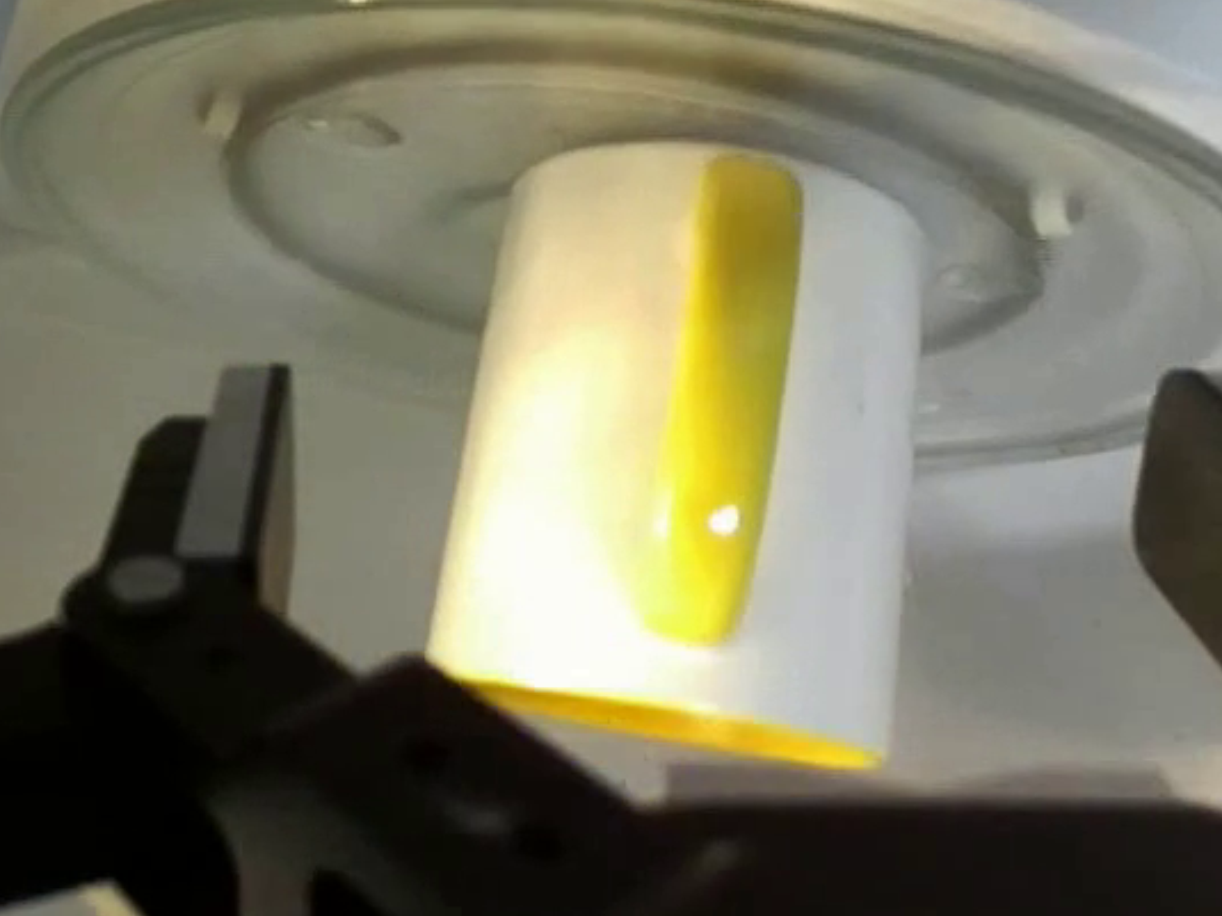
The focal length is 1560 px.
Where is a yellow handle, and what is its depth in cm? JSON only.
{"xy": [736, 389], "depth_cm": 26.3}
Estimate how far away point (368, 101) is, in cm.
29.3
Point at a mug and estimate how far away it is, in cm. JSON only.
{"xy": [588, 437], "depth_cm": 26.6}
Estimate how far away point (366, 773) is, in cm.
9.0
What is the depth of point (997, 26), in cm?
23.4
